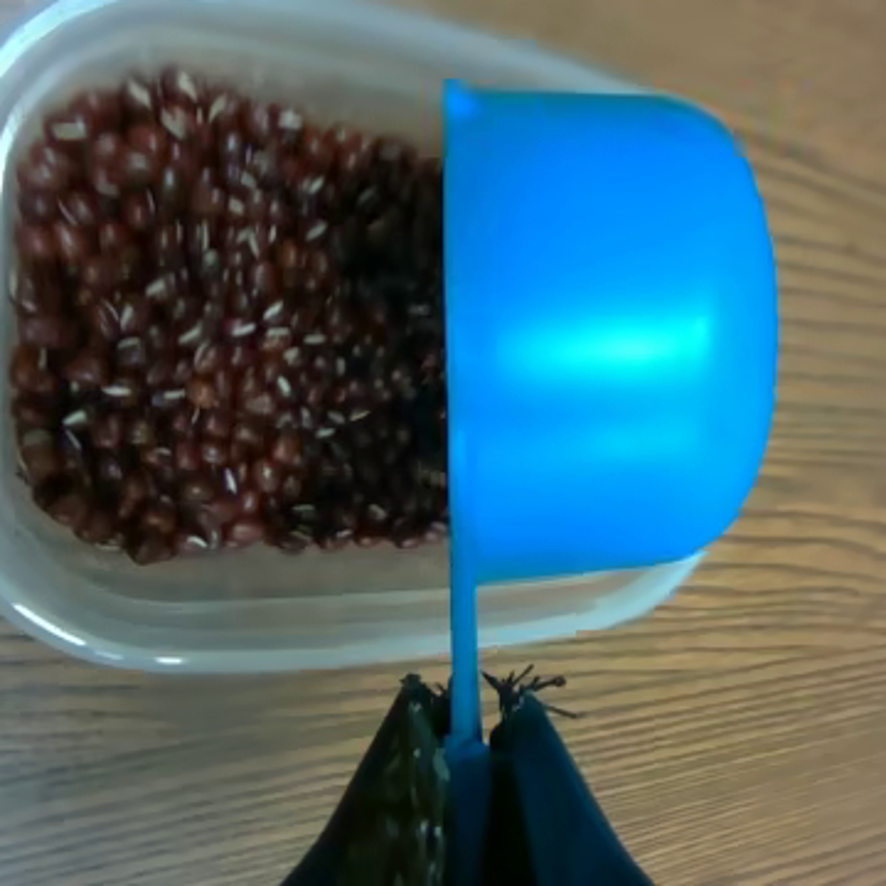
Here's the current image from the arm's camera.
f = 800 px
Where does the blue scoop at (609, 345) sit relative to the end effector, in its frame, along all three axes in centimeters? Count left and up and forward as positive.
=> [-1.4, +4.1, +2.1]
